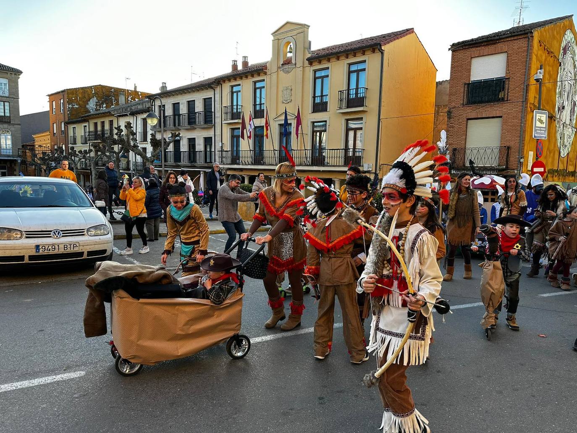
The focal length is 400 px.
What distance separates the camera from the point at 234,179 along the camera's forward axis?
790cm

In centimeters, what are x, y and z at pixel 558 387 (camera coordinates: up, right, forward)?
(-155, 245, 364)

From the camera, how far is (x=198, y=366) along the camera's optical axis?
3852mm

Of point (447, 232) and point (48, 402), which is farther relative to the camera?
point (447, 232)

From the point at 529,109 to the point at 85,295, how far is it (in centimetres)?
1913

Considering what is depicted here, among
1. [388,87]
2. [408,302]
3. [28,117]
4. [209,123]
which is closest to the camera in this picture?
[408,302]

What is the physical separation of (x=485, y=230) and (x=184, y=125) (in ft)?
105

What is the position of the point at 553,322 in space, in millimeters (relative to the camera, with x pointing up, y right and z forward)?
(-1422, 3543, 5355)

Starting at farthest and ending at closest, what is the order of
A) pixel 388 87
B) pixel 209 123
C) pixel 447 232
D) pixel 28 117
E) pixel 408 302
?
pixel 28 117
pixel 209 123
pixel 388 87
pixel 447 232
pixel 408 302

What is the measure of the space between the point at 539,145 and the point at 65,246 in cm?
1485

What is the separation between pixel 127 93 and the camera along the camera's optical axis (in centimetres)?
4975

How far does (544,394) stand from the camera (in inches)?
138

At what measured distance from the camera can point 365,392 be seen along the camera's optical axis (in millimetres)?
3494

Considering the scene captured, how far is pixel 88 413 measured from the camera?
3033 millimetres

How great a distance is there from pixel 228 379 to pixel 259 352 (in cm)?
65

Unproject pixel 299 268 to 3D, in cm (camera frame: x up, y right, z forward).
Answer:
(-63, 13, 485)

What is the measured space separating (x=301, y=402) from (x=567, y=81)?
2646 cm

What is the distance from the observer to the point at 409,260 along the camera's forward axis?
269 cm

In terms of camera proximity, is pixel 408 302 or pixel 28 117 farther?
pixel 28 117

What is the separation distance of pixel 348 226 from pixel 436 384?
1.65 m

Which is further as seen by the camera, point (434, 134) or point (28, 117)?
point (28, 117)

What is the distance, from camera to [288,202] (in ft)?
15.7

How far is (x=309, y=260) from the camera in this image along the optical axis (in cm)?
415
